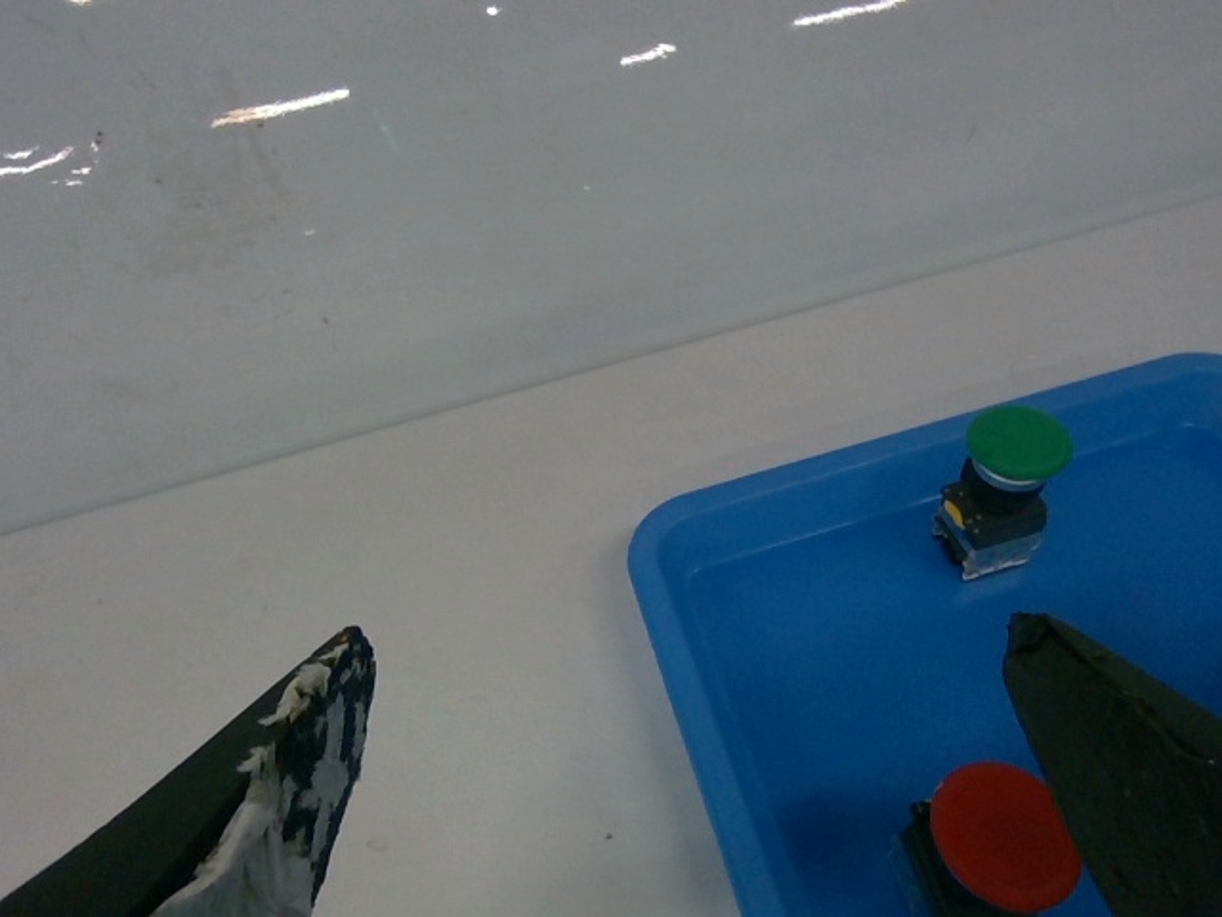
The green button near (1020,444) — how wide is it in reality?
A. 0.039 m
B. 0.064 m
A
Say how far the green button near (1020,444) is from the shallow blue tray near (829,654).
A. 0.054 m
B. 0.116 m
B
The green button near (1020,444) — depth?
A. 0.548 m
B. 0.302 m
B
